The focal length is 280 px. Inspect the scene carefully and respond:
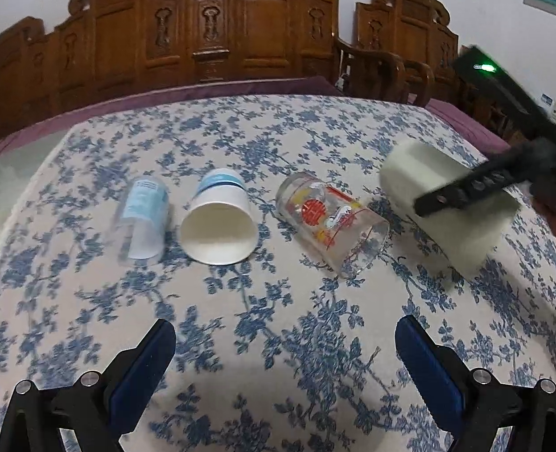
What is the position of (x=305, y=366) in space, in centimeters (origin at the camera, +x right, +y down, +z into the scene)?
(2.0, 10.7, 18.9)

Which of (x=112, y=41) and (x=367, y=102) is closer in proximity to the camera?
(x=367, y=102)

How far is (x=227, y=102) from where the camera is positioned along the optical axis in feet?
1.880

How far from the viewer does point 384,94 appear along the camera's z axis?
2.594ft

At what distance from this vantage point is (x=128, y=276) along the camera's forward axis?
0.236 metres

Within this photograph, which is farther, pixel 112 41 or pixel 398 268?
pixel 112 41

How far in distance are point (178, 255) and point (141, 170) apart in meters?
0.189

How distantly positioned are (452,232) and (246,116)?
1.459 feet

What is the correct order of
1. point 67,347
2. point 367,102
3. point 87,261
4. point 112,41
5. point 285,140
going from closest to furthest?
point 67,347
point 87,261
point 285,140
point 367,102
point 112,41

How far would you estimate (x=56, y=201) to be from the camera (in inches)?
12.29

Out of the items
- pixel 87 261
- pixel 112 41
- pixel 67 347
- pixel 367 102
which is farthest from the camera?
pixel 112 41

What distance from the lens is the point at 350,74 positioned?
3.224 feet

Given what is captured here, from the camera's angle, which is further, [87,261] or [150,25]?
[150,25]

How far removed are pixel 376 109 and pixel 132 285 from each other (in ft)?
2.124

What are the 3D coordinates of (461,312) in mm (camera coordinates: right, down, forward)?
(187, 85, 224)

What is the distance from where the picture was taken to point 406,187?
23.2 centimetres

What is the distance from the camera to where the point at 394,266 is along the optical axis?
0.264 m

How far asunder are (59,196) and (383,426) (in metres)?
0.488

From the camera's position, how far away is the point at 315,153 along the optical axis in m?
0.417

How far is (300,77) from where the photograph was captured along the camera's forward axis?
117.9 centimetres

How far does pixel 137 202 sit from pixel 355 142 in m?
0.376

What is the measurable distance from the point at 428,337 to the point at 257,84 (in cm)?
117.6

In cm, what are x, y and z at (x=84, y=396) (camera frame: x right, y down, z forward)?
(-5.8, 4.9, 5.4)
